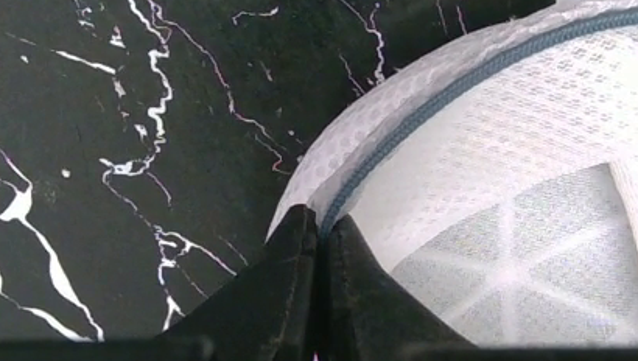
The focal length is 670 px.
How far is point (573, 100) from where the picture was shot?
14.4cm

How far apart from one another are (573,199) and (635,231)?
0.017 metres

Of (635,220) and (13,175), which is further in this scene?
(13,175)

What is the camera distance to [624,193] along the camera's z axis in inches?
6.37

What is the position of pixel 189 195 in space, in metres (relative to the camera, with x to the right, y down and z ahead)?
(-0.041, 0.004, 0.215)

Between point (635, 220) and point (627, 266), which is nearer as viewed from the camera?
point (635, 220)

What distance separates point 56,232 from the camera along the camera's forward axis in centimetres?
22.9

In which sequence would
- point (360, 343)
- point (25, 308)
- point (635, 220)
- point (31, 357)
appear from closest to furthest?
point (31, 357), point (360, 343), point (635, 220), point (25, 308)

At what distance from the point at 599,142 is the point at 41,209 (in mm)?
173

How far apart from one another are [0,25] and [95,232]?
0.074 metres

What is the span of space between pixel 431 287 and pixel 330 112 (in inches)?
2.25

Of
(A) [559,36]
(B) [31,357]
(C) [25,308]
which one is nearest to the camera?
(B) [31,357]

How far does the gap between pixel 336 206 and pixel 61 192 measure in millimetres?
123

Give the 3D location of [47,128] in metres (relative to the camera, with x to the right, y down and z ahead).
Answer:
(-0.083, -0.016, 0.207)

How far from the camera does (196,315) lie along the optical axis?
0.088m

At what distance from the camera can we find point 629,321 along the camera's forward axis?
19.7 centimetres

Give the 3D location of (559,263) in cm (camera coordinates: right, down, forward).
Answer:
(6.8, 2.3, 19.0)

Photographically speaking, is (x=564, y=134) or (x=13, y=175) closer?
(x=564, y=134)

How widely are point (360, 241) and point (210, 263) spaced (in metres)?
0.120

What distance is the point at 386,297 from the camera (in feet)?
0.306

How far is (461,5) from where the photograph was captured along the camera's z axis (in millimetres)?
173

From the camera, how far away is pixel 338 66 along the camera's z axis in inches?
7.33

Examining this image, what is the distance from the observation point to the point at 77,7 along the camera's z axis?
0.184 m
